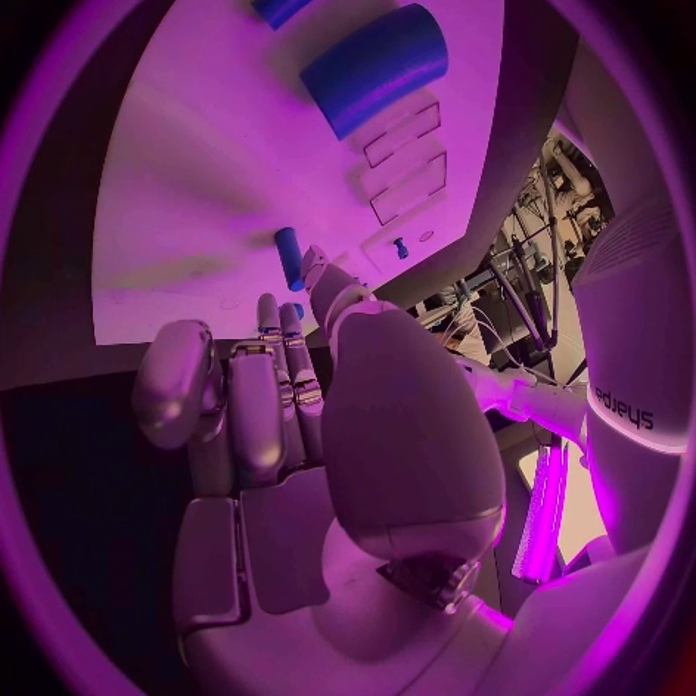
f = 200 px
- When you look at this photo, can you tell me which of the two, the board near column 244, row 173 or the short blue peg near column 288, row 260, is positioned farther away from the camera that took it? Answer in a sentence.
- The short blue peg is the farther one.
- What is the range offset of point column 481, row 171 behind point column 246, row 239? Tell me briefly.
- Around 3.0 cm, I think.
- Of point column 482, row 217 and point column 398, row 201, which is a longer way from the camera? Answer in a sentence.
- I'd go with point column 482, row 217.
